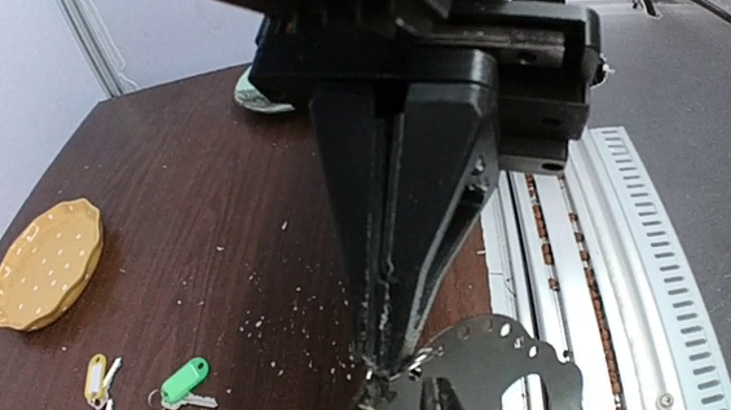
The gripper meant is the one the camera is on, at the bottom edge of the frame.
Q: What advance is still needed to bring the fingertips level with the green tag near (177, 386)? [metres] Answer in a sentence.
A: In the gripper's forward direction, the gap from the tips to the green tag near (177, 386) measures 0.121 metres.
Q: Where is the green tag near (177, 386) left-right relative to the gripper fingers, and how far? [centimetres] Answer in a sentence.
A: The TCP must translate sideways to align with the green tag near (177, 386), by 18.0 centimetres left.
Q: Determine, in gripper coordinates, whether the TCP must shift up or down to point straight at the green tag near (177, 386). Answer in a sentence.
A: In the tool frame, pointing straight at the green tag near (177, 386) requires the gripper to move down.
